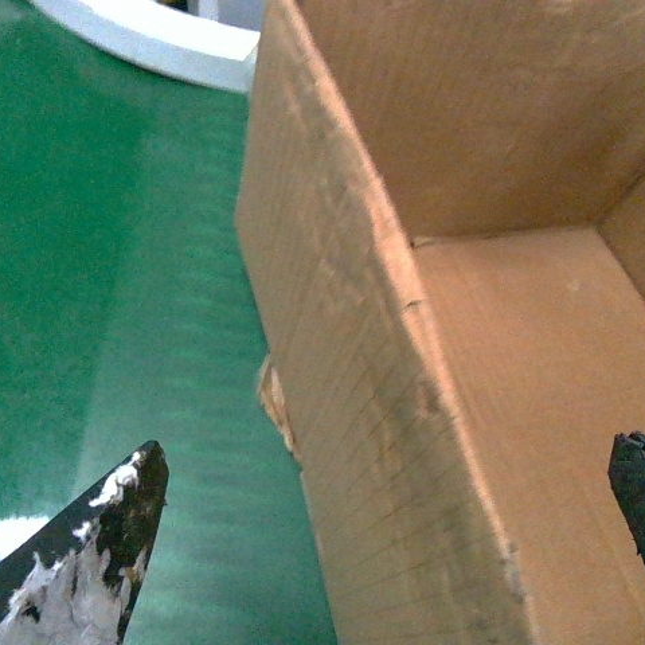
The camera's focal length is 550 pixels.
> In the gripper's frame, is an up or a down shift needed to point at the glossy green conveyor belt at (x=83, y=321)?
down
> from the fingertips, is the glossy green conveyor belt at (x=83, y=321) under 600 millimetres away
yes
